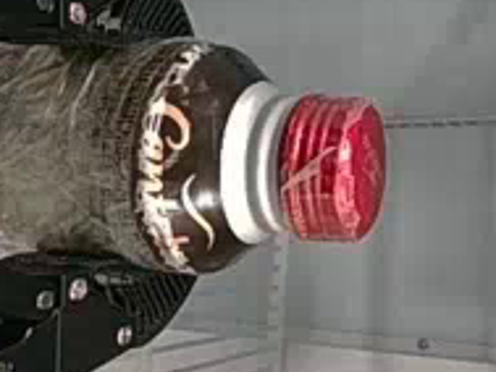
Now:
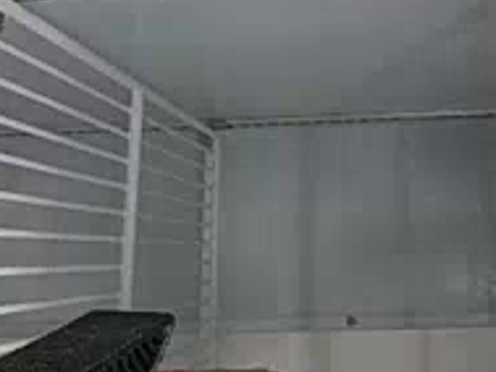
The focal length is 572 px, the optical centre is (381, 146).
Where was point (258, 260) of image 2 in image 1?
[330, 269]
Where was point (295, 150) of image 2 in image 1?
hidden
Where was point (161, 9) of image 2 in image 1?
hidden
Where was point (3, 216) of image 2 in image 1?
hidden
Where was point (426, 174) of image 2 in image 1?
out of view
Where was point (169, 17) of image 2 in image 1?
hidden
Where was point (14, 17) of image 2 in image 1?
hidden
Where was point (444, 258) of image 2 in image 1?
out of view
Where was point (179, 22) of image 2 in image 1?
hidden
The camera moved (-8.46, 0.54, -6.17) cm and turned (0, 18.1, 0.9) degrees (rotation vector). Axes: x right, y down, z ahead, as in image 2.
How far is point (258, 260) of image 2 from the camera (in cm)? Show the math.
Match in image 1: (330, 269)
Lens distortion: small
Without the rotation = (330, 269) rotated by (0, -18.1, -0.9) degrees = (138, 282)
Shift in x = 138 - 258 = -120 px
Pixels from centre = 138 - 381 = -243 px
Depth = (focal length * move right - pixels from centre * move ahead) / shift = (572 * (-8.46) - (-243) * (-6.17)) / (-120) = (-4839.12 - 1499.31) / (-120) = -6338.43 / (-120) = 52.8 cm
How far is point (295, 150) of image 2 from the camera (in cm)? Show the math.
Match in image 1: hidden, so can't triangulate
Depth by eye ≈ 54.6 cm
